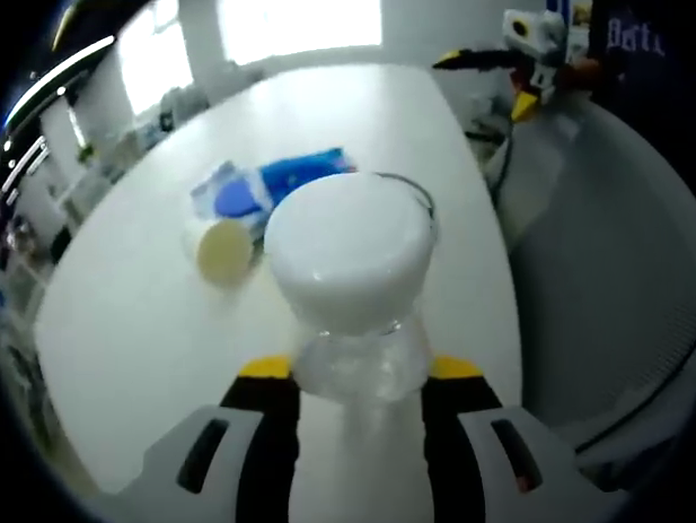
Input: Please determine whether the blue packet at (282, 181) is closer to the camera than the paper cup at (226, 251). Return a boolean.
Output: False
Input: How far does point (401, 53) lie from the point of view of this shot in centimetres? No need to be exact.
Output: Around 159cm.
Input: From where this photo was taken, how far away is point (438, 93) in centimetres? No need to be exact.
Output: Maybe 71cm.
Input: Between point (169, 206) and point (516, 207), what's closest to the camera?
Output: Point (516, 207) is closest.
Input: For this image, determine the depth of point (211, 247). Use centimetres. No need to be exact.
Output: That's 21cm.
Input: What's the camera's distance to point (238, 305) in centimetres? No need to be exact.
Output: I'd say 23cm.
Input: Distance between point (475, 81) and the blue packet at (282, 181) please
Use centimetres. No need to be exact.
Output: Looks like 244cm.
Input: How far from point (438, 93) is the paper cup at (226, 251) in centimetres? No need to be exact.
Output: Looks like 93cm.
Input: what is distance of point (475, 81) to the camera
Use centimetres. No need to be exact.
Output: The depth is 157cm.
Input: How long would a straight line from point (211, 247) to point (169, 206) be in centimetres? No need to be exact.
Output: Best guess: 29cm.
